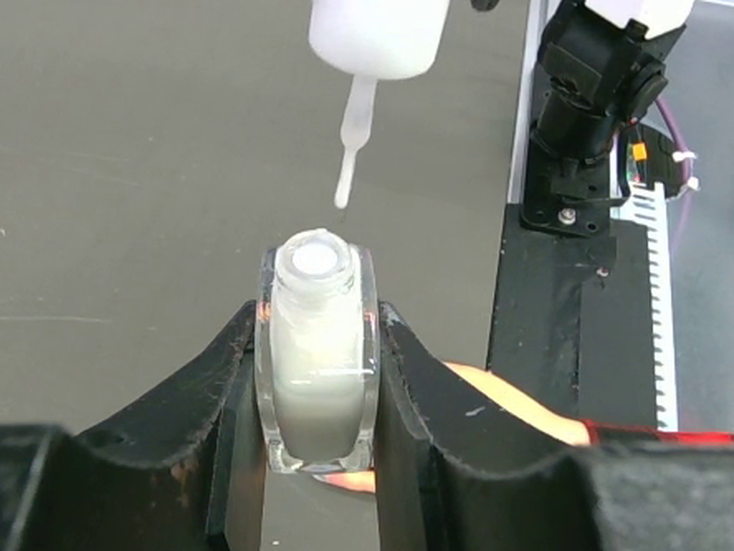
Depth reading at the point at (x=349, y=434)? 112 millimeters.
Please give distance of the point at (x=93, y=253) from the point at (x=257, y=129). 175 millimeters.
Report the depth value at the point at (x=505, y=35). 648 millimeters.
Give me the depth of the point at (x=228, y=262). 480 millimeters.
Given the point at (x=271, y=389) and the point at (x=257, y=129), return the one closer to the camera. The point at (x=271, y=389).
